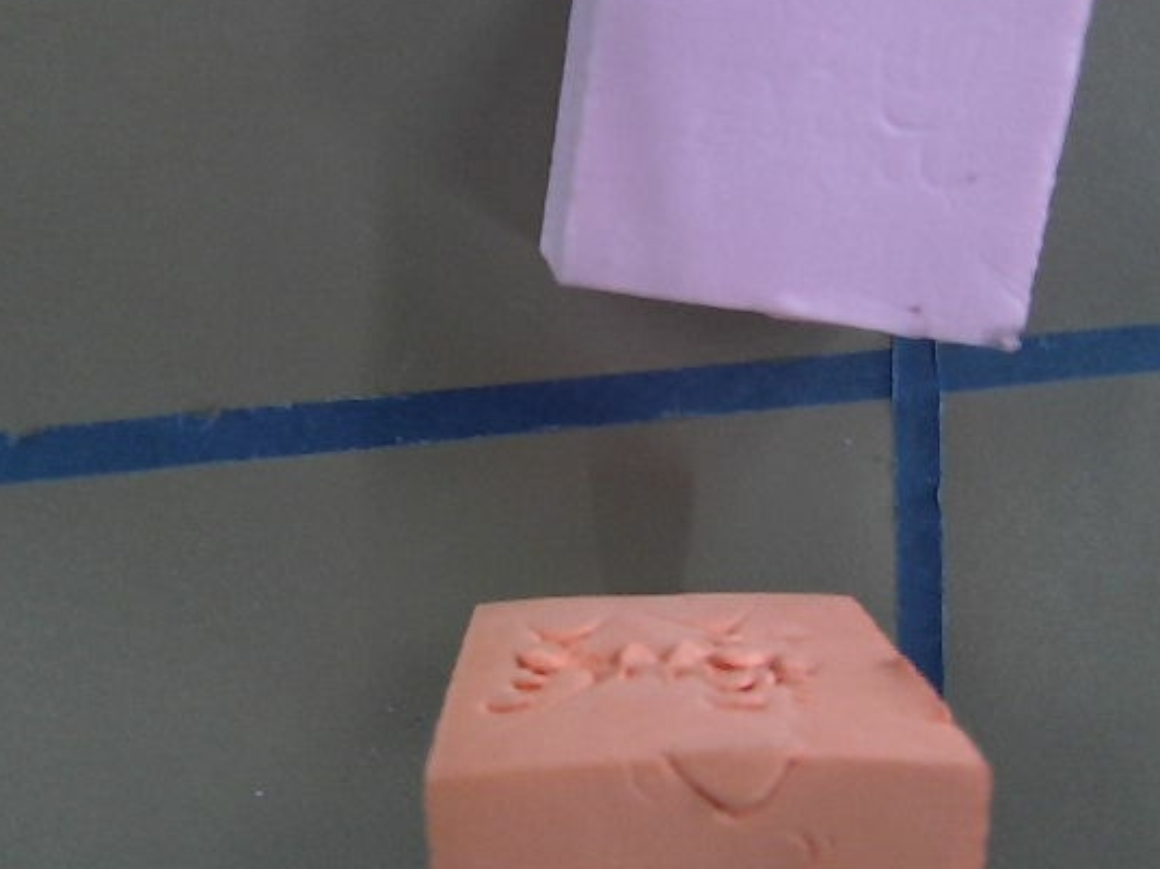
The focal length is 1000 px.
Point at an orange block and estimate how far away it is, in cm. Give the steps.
Pixel: (629, 729)
Edge pixels: (437, 731), (960, 731)
Apparent span = 960 - 437 = 523 px
True span: about 6.1 cm
Depth = focal length * true span / apparent span = 1000 * 6.1 / 523 = 11.7 cm
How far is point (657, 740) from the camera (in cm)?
11.5
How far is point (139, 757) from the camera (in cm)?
19.1
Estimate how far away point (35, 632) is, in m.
0.18
